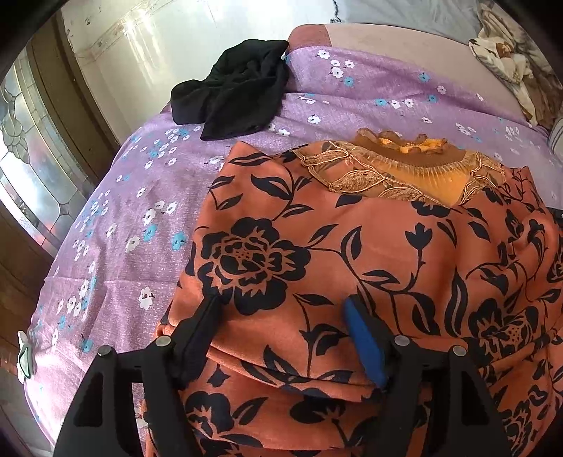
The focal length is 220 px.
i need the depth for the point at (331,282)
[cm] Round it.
12 cm
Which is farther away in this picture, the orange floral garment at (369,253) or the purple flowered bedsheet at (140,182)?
the purple flowered bedsheet
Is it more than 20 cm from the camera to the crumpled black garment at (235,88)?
yep
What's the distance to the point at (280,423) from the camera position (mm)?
76 mm
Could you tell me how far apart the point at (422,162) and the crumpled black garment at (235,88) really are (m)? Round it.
0.33 m
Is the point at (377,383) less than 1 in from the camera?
nope
